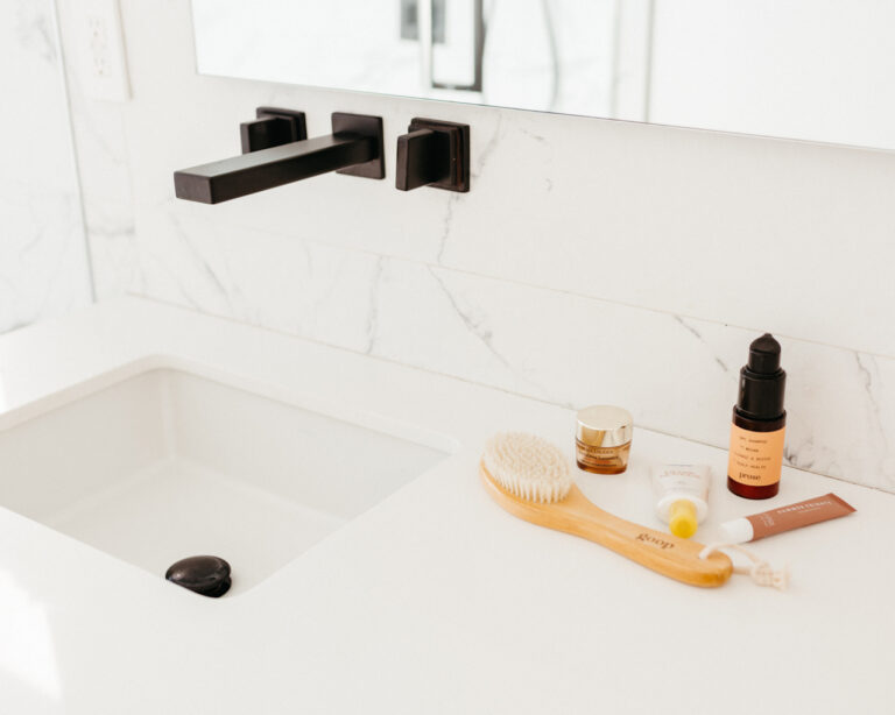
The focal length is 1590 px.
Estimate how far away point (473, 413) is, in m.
1.408
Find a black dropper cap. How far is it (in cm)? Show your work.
Pixel: (762, 381)
Edges: (759, 418), (766, 333)
Size in pixels = sqrt((766 - 759)^2 + (418 - 333)^2) = 85 px
Actual size: about 6.5 cm
Depth = focal length * actual size / size in pixels = 1590 * 6.5 / 85 = 121.6 cm
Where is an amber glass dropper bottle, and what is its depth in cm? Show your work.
Pixel: (759, 424)
Edges: (752, 498), (767, 333)
Size in pixels = sqrt((767 - 752)^2 + (498 - 333)^2) = 166 px
Actual size: about 12.8 cm
Depth = focal length * actual size / size in pixels = 1590 * 12.8 / 166 = 122.6 cm
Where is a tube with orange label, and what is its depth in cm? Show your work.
Pixel: (784, 518)
Edges: (723, 533), (850, 504)
Size in pixels = sqrt((850 - 723)^2 + (533 - 504)^2) = 130 px
Actual size: about 10.0 cm
Depth = focal length * actual size / size in pixels = 1590 * 10.0 / 130 = 122.3 cm
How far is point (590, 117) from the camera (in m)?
1.283
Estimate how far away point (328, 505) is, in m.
1.501
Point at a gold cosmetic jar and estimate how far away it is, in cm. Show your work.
Pixel: (604, 439)
Edges: (601, 473), (605, 405)
Size in pixels = sqrt((605 - 601)^2 + (473 - 405)^2) = 68 px
Actual size: about 5.5 cm
Depth = focal length * actual size / size in pixels = 1590 * 5.5 / 68 = 128.6 cm
